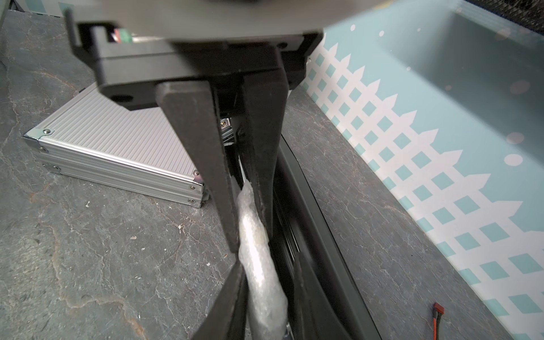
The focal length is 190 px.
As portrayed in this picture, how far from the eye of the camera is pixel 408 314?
313 mm

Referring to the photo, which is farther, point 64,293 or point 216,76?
point 64,293

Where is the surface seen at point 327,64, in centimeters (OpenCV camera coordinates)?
(19.8, -31.1, 63.1)

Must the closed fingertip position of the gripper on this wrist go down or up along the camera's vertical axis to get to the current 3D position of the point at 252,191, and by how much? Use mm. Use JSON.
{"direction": "up", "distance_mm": 38}

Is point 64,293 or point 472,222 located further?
point 472,222

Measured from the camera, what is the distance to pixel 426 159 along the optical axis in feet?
1.49

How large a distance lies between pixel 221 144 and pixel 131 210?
0.26 metres

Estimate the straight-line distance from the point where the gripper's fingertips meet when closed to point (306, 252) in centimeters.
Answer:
2.8

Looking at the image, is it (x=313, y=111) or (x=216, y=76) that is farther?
(x=313, y=111)

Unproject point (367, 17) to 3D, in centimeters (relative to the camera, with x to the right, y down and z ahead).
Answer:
(26.9, -37.1, 51.4)

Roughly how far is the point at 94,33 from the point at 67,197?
0.28 metres

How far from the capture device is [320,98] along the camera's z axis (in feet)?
2.20

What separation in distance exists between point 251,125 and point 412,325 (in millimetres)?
414

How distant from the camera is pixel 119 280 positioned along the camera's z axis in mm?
218

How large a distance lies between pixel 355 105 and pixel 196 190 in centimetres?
51.8

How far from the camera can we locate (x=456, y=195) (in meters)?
0.42

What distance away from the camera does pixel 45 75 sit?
346 millimetres

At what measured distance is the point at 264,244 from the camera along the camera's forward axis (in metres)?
0.09

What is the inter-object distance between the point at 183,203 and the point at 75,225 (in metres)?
0.12

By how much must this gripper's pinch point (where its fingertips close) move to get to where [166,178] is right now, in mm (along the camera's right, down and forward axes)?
(-135, -34, 156)

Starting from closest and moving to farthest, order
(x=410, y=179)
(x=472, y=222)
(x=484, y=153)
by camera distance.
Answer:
(x=484, y=153), (x=472, y=222), (x=410, y=179)

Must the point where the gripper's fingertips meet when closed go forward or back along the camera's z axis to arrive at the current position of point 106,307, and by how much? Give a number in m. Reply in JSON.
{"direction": "forward", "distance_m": 0.107}

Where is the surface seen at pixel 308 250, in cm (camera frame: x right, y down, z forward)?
(2.4, 4.7, 11.3)

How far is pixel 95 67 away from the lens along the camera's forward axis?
6.5cm

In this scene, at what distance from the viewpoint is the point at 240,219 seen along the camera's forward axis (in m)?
0.09

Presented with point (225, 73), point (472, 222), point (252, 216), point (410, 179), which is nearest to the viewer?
point (225, 73)

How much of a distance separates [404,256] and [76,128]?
0.58 meters
